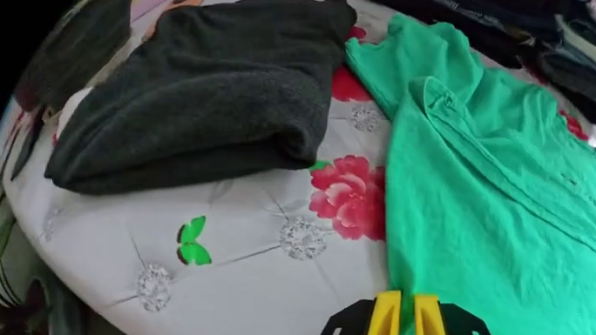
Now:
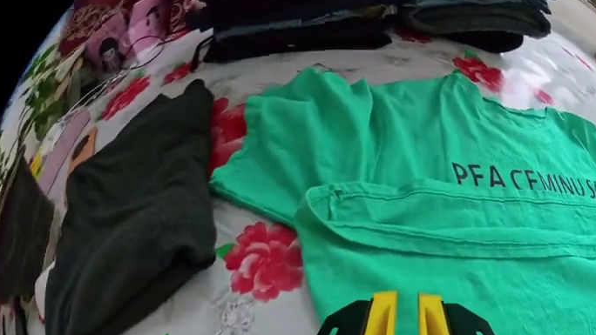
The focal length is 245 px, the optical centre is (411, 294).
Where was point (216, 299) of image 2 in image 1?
[286, 208]
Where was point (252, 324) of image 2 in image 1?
[320, 253]
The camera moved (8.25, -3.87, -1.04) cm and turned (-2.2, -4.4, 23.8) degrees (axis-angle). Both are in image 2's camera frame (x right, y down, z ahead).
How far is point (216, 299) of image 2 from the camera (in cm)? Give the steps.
Same point in image 1: (286, 208)
Lens distortion: too large to triangulate
Depth ~ 20.0 cm
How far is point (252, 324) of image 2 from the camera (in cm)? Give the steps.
Same point in image 1: (320, 253)
Lens distortion: too large to triangulate
Depth ~ 20.4 cm
